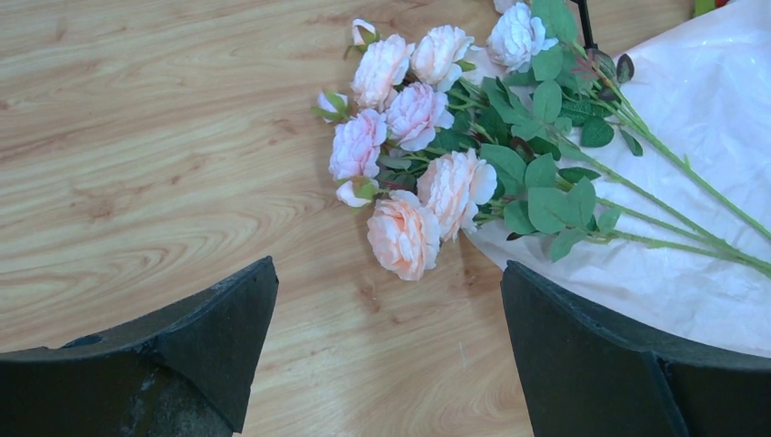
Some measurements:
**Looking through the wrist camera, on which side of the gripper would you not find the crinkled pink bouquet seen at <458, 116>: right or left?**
left

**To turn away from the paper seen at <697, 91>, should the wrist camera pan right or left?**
left

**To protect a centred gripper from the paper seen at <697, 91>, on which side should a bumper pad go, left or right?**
right

